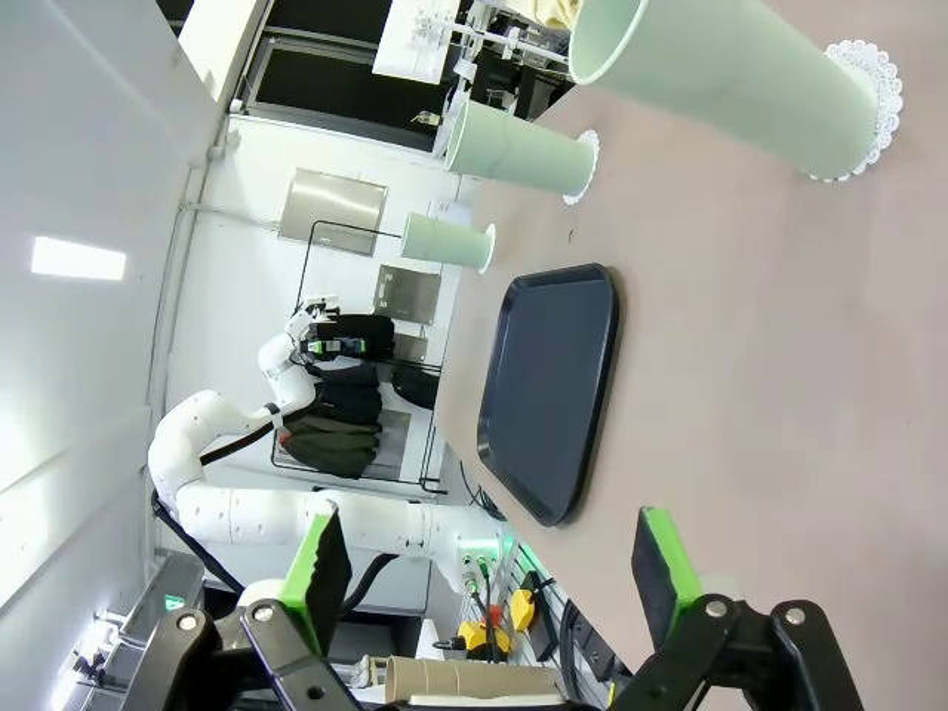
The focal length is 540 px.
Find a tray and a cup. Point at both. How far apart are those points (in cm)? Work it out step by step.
Tray: pixel (548, 371), depth ≈ 60.8 cm
Cup: pixel (430, 240), depth ≈ 92.6 cm
Offset in the image plane ≈ 28.4 cm
Depth offset = 92.6 - 60.8 = 31.8 cm
Distance = √(offset in the image plane² + depth offset²) = √(28.4² + 31.8²) = 42.6 cm
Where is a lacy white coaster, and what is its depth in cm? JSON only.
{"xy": [590, 139], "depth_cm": 59.6}
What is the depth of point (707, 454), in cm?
33.1
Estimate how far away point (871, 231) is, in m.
0.220
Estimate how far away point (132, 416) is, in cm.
327.2
